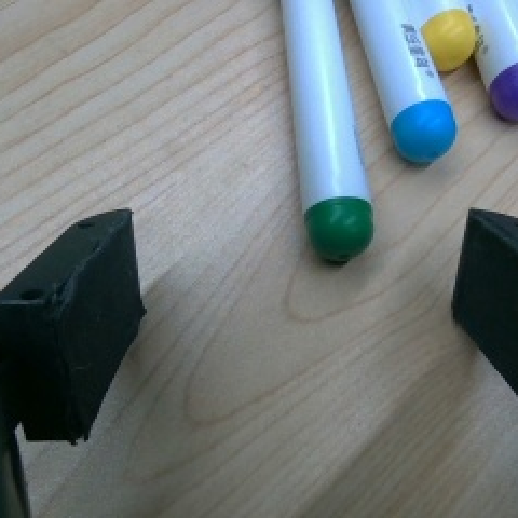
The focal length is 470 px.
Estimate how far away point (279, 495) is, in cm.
8.8
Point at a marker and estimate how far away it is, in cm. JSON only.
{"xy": [335, 184], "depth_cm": 10.0}
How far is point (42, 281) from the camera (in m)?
0.061
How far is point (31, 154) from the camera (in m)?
0.120
